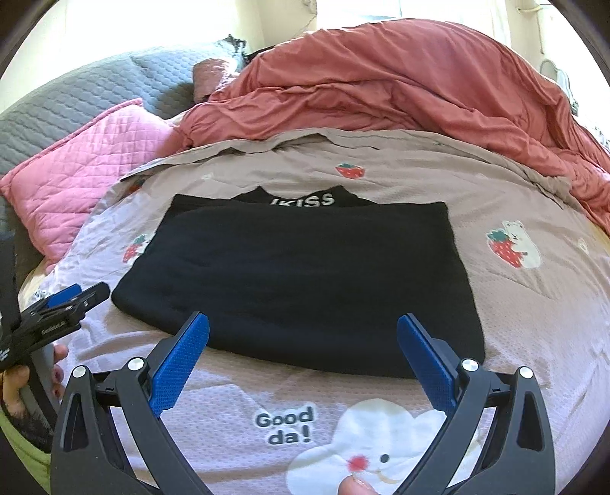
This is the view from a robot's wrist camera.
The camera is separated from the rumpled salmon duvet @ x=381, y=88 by 0.45 m.
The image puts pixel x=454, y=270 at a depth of 0.20 m.
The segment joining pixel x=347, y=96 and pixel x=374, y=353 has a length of 0.56 m.
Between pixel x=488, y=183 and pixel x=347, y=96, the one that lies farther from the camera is pixel x=347, y=96.
